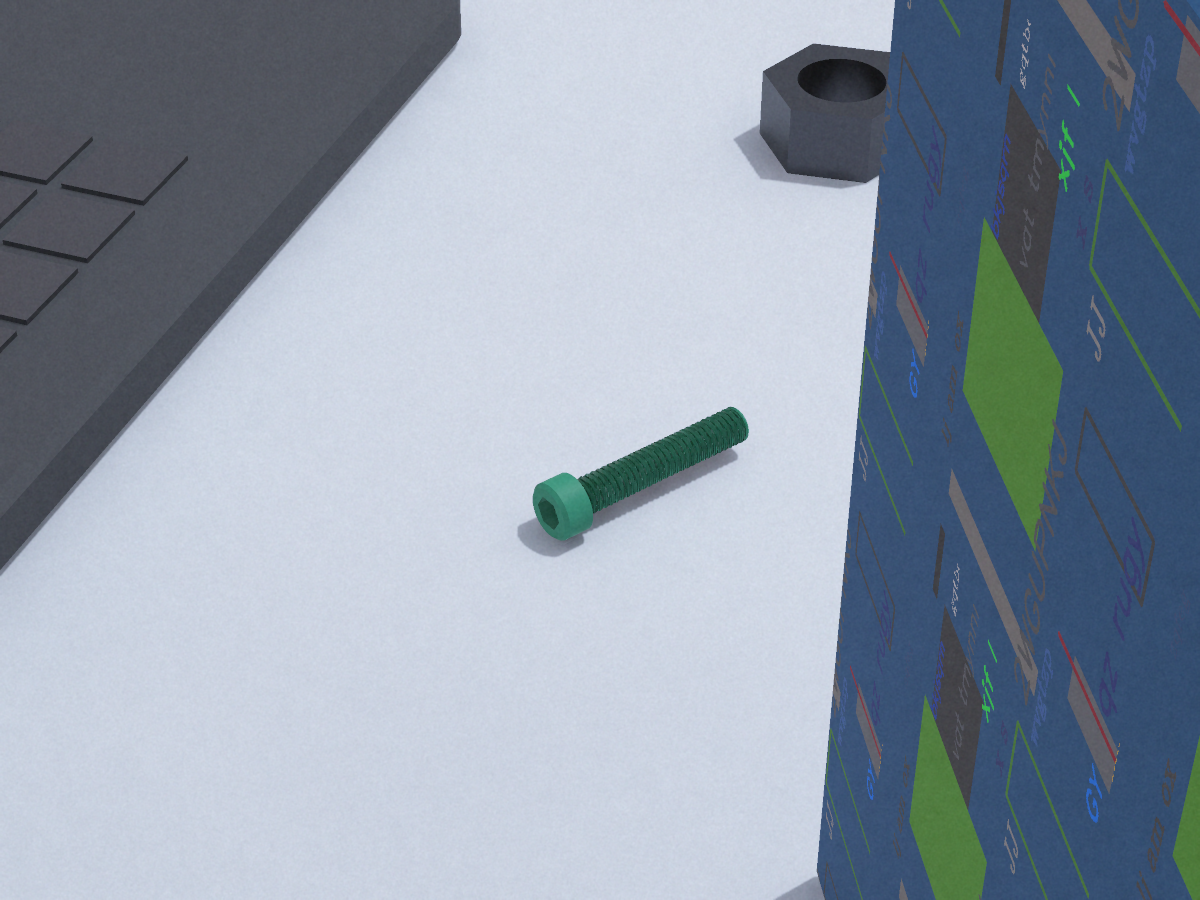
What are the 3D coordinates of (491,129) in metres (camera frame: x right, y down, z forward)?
(-0.021, -0.061, 0.446)

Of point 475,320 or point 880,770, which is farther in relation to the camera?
point 475,320

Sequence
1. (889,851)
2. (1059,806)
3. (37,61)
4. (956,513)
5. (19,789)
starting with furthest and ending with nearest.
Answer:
(37,61) > (19,789) > (889,851) > (956,513) > (1059,806)

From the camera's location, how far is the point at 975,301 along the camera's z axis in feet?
0.675

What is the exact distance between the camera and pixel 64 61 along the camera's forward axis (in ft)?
1.450

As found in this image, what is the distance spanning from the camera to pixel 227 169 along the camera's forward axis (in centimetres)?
41.2

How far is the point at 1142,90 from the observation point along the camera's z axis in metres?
0.161

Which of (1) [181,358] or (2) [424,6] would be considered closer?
(1) [181,358]

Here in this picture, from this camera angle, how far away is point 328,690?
32.6cm

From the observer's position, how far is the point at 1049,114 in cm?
18.1

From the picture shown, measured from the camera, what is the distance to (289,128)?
423mm

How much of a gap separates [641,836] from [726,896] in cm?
1.5

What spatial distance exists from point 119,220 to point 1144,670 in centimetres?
26.2

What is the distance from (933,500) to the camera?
226mm

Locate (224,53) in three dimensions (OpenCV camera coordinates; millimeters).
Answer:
(-71, -75, 445)

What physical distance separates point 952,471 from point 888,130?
36 millimetres

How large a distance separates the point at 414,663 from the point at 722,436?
64 mm

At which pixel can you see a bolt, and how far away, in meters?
[632, 473], 0.354 meters
